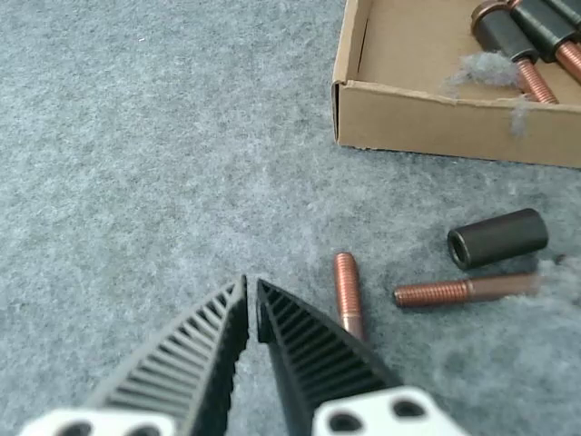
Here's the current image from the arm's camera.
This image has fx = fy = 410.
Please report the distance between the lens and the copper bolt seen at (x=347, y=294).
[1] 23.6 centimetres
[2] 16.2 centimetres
[2] 16.2 centimetres
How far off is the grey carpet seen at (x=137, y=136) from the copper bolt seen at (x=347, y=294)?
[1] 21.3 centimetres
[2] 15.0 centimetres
[2] 15.0 centimetres
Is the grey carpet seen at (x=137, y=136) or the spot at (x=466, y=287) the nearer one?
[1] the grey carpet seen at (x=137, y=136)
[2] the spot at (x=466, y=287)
[2] the spot at (x=466, y=287)
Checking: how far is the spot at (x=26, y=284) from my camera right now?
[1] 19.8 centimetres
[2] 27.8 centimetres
[1] 19.8 centimetres
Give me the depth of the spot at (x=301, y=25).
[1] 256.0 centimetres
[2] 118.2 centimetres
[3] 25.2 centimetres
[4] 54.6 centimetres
[3] 25.2 centimetres
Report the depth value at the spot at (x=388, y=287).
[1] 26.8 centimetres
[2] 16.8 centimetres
[2] 16.8 centimetres
